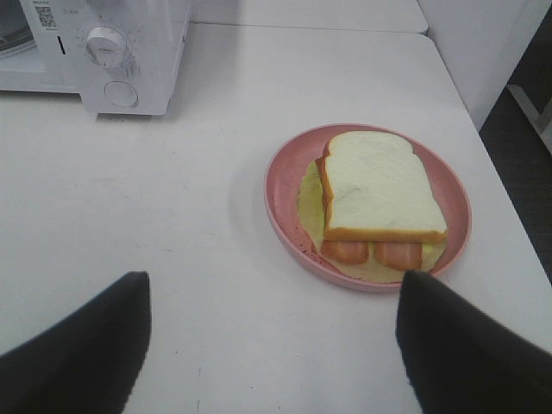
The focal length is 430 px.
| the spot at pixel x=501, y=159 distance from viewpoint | 63.8 inches |
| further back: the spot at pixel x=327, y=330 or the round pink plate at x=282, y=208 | the round pink plate at x=282, y=208 |
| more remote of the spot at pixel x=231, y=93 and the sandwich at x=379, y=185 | the spot at pixel x=231, y=93 |
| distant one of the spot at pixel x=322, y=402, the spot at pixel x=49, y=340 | the spot at pixel x=322, y=402 |
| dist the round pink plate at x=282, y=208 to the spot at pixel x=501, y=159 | 57.1 inches |
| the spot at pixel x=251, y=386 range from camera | 13.3 inches |
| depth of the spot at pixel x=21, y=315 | 14.4 inches |
